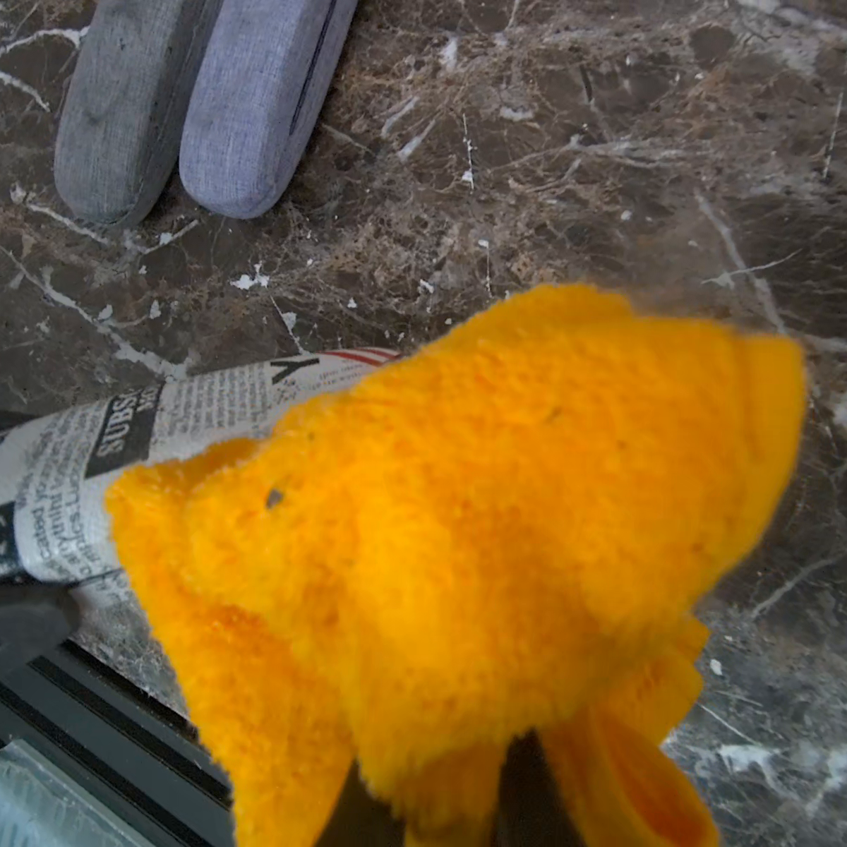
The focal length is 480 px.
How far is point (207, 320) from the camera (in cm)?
26.4
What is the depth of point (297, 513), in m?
0.066
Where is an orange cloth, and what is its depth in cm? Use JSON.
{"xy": [425, 577], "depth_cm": 6.2}
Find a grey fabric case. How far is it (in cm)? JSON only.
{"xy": [269, 63], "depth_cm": 21.3}
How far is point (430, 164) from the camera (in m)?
0.228
